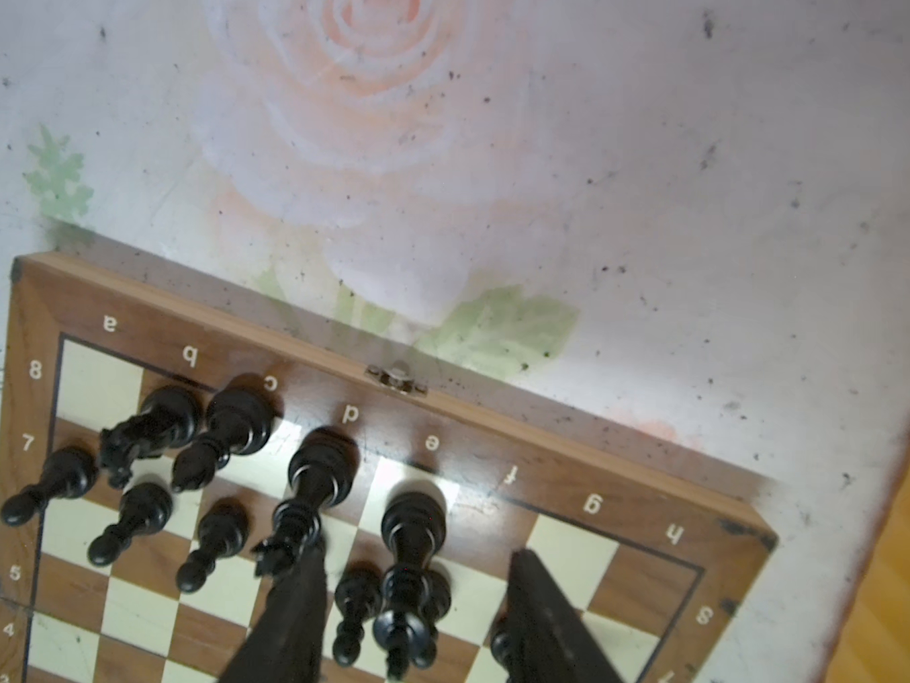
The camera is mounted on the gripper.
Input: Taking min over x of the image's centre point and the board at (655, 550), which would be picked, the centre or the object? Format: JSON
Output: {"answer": "the centre"}
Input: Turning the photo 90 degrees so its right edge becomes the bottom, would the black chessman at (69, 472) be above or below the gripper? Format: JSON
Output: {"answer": "above"}
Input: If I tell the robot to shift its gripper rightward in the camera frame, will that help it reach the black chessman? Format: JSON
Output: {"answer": "no"}
